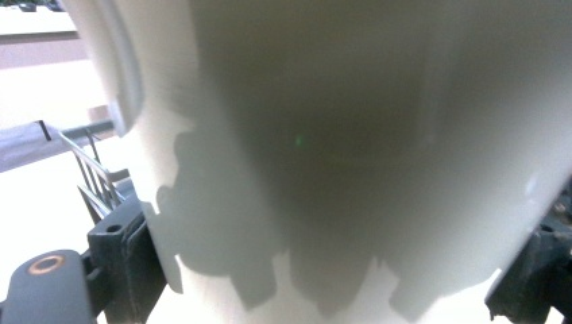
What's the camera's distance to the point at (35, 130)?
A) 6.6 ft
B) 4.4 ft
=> A
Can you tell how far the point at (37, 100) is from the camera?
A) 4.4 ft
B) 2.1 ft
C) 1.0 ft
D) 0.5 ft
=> A
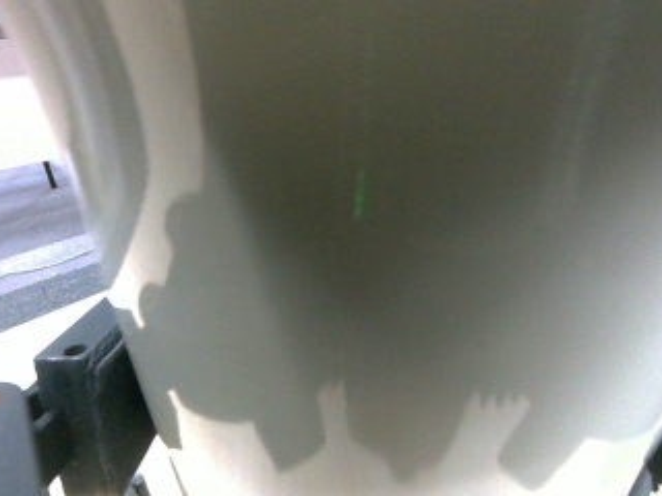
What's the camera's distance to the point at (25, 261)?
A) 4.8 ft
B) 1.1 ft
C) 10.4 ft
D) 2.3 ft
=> A
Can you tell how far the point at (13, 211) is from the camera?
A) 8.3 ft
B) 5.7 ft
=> B
